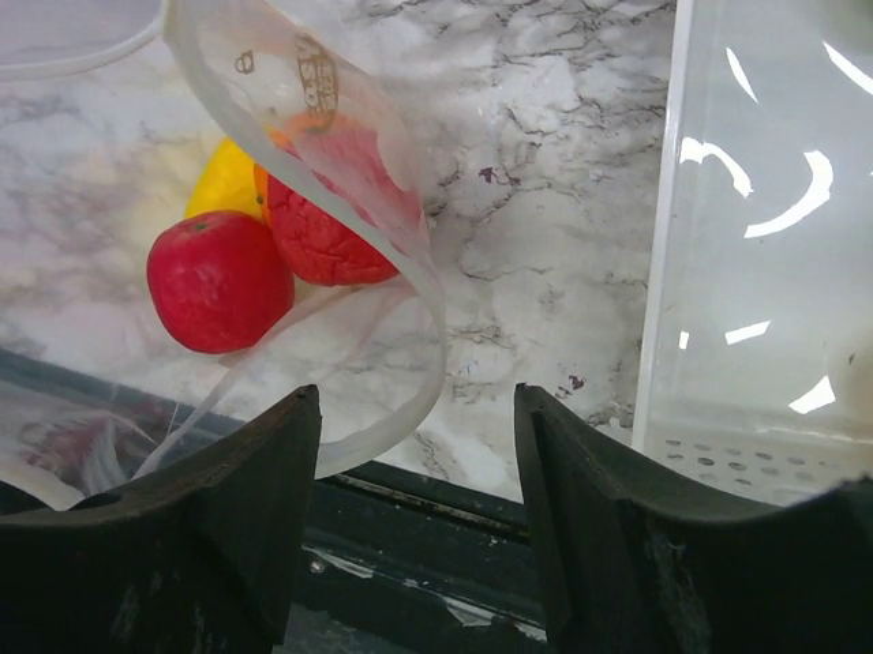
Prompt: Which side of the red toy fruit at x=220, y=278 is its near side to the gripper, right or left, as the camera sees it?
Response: right

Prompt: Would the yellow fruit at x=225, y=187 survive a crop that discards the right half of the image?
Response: yes

